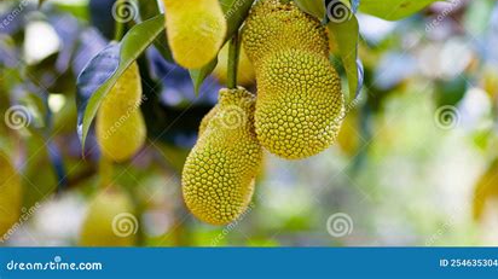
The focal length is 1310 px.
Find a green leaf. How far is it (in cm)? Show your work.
Location: (110, 70)
Opposite edges: (77, 134), (161, 15)
Apparent size = √((161 − 77)² + (134 − 15)²) = 146 px
True size ≈ 16.9 cm
Distance from the camera = focal length × true size / apparent size = 1310 × 16.9 / 146 = 151.6 cm
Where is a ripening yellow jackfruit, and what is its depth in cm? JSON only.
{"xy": [293, 80], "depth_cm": 147.8}
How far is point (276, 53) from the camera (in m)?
1.51
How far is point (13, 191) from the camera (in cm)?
202.5
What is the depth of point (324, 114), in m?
1.47
